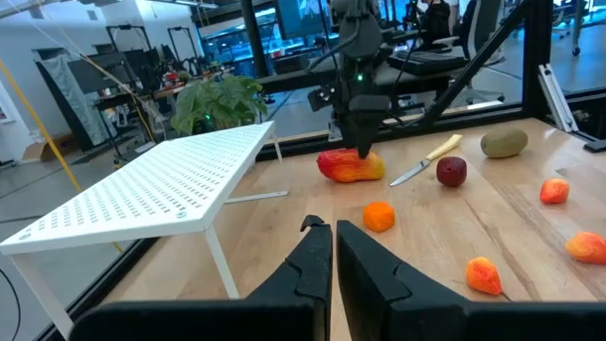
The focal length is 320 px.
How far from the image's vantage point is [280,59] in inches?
48.95

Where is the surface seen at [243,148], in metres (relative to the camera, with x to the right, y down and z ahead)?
(-0.079, -0.029, 0.431)

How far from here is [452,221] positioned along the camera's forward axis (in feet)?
1.355

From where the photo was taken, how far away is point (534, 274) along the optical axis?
305 millimetres

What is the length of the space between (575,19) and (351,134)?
5.363 m

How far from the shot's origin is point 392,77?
111.0 cm

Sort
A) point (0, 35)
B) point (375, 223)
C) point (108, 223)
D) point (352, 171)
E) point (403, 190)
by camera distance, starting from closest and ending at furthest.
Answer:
point (108, 223) → point (375, 223) → point (403, 190) → point (352, 171) → point (0, 35)

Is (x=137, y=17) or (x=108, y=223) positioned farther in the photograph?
(x=137, y=17)

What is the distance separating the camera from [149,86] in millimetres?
4618

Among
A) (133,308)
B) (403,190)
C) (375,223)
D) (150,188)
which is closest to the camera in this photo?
(133,308)

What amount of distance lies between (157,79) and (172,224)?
198.51 inches

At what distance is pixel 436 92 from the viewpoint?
106.4 cm

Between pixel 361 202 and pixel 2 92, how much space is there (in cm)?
686.9

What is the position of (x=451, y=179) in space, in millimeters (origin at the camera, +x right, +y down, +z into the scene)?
(221, 13, 478)

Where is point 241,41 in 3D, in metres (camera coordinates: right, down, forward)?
(-0.911, -1.922, 4.791)

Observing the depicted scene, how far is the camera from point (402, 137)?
736 millimetres

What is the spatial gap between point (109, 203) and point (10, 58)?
19.447ft

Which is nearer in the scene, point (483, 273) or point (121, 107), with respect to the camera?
point (483, 273)

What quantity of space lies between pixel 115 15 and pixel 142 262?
5.291 meters

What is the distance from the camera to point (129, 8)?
4.560 metres

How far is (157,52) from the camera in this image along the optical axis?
4.633m

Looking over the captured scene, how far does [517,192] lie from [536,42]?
14.95 inches

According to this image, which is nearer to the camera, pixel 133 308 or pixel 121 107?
pixel 133 308
